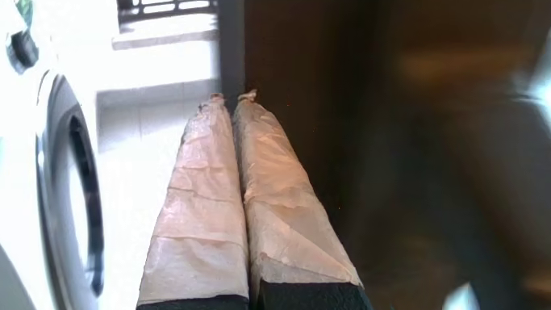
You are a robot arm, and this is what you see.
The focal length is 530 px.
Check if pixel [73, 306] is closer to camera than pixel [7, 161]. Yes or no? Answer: No
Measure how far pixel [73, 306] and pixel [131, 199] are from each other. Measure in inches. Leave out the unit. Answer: 34.5
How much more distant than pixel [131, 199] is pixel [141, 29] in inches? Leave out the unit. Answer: 10.7
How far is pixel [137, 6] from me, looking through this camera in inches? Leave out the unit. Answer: 74.7
